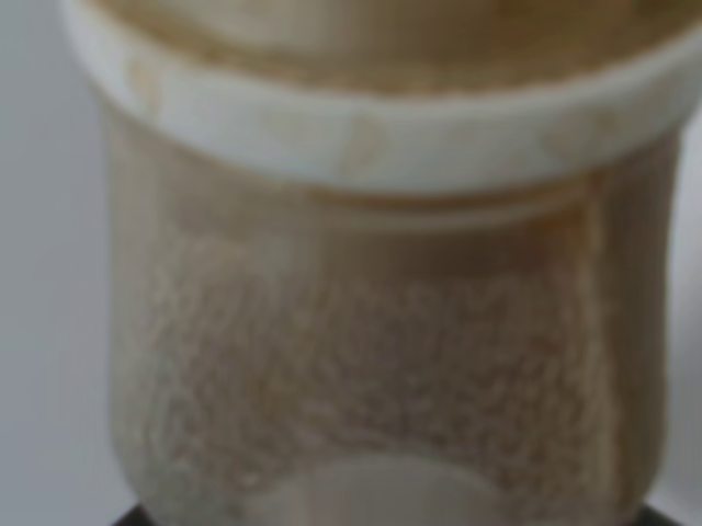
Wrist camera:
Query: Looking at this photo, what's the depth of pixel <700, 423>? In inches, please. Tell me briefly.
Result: The camera is separated from pixel <700, 423> by 8.9 inches.
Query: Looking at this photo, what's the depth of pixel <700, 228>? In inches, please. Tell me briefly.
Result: The camera is separated from pixel <700, 228> by 8.5 inches.
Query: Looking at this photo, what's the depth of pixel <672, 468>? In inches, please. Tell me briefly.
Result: The camera is separated from pixel <672, 468> by 9.2 inches.
